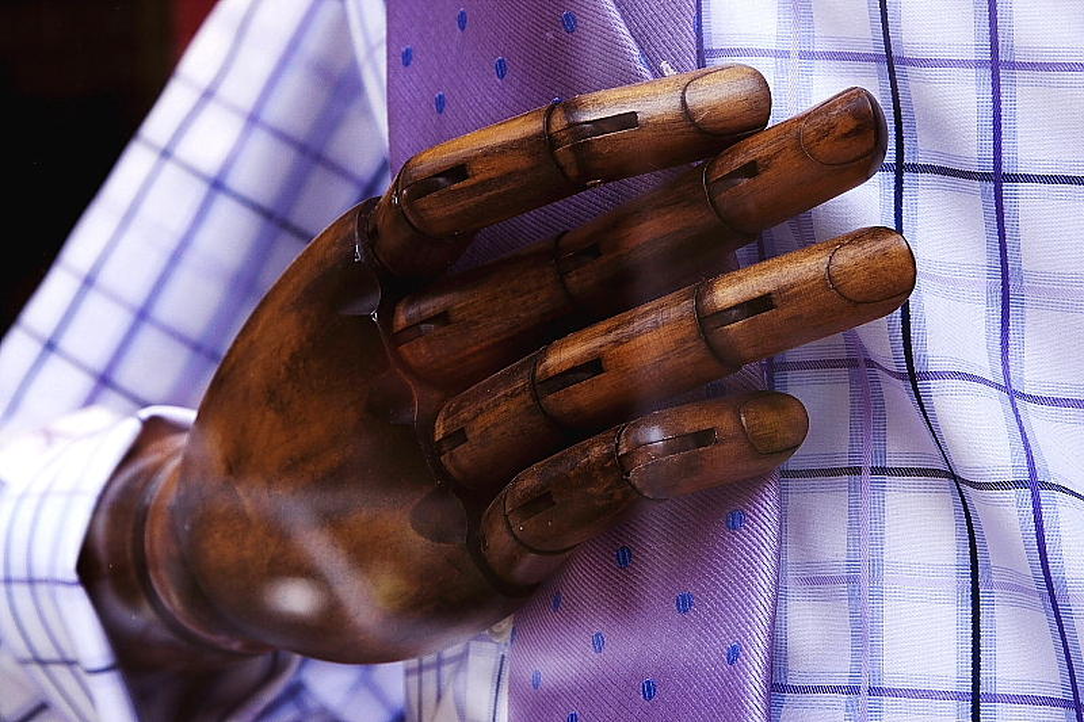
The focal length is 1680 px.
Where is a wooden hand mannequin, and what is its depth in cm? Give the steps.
Location: (488, 385)
Edges: (109, 629), (881, 121)
Span in the image = √((881 − 109)² + (629 − 121)²) = 924 px
Real span ≈ 20.0 cm
Depth = focal length × real span ÷ span in the image = 1680 × 20.0 ÷ 924 = 36.4 cm
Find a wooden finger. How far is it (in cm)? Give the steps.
Location: (640, 247)
Edges: (404, 361), (884, 125)
Span in the image = √((884 − 404)² + (361 − 125)²) = 535 px
Real span ≈ 11.0 cm
Depth = focal length × real span ÷ span in the image = 1680 × 11.0 ÷ 535 = 34.5 cm
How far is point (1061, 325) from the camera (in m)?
0.377
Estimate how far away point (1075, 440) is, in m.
0.382
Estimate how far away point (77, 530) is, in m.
0.454
